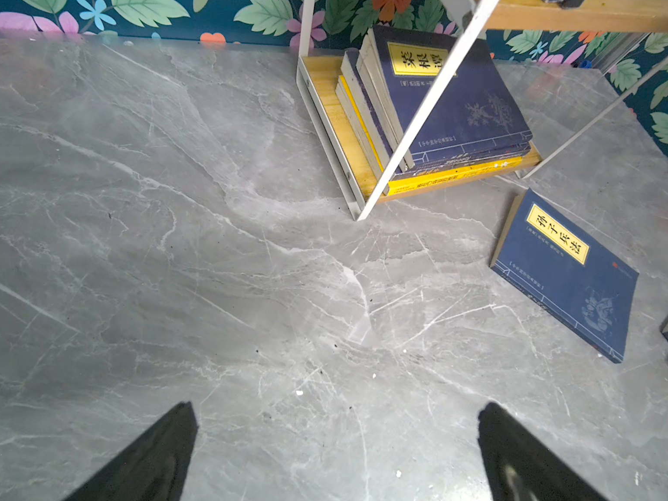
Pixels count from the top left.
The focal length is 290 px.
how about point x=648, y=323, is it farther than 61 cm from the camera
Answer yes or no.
No

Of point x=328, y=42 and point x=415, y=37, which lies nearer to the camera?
Point x=415, y=37

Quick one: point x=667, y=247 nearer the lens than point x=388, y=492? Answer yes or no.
No

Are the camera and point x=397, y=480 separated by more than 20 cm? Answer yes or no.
Yes

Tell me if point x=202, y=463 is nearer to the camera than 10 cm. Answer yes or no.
No

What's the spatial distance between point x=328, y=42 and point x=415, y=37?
20.5 cm

